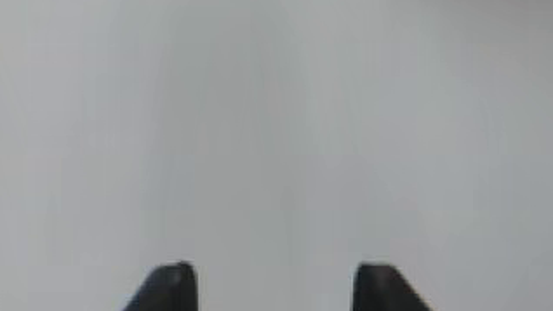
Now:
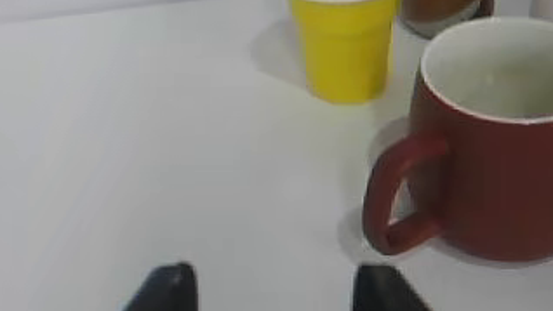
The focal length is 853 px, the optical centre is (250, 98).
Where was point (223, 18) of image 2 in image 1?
out of view
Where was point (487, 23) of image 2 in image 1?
out of view
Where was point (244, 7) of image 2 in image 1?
out of view
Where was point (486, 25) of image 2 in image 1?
out of view
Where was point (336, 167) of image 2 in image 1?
out of view
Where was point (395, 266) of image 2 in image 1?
out of view
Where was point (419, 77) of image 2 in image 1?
out of view
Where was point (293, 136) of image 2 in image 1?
out of view
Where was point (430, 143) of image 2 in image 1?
out of view
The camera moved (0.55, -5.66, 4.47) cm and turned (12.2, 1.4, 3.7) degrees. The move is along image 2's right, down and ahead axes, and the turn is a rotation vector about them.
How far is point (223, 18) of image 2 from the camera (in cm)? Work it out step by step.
Same point in image 1: out of view, so can't triangulate
Depth by eye ≈ 58.5 cm
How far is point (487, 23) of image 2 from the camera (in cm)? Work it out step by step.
Same point in image 1: out of view, so can't triangulate
Depth by eye ≈ 39.8 cm
